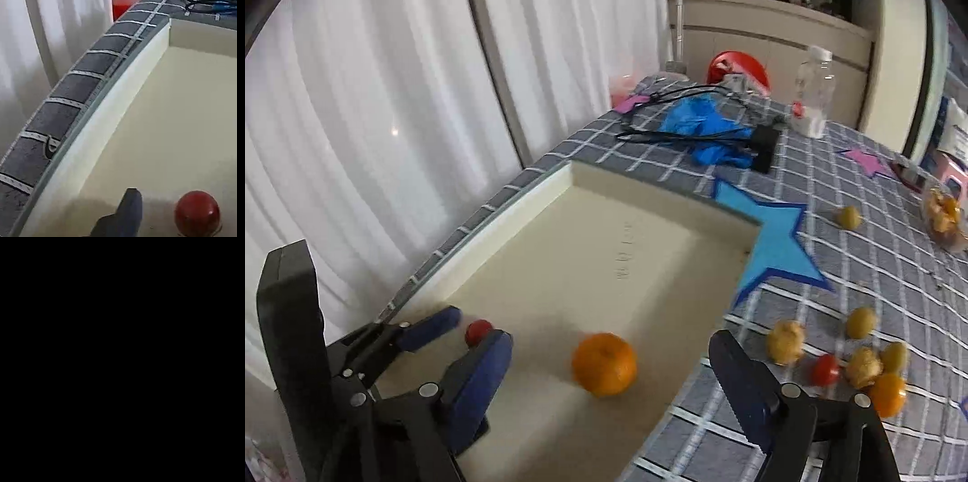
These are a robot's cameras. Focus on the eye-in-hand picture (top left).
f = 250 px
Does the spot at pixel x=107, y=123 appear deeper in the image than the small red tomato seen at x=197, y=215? yep
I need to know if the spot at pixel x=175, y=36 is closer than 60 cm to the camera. yep
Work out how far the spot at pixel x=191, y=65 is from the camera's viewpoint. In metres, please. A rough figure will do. 0.23
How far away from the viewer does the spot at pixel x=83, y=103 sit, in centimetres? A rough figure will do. 20
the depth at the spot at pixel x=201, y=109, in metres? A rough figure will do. 0.18
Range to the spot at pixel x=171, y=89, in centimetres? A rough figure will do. 21
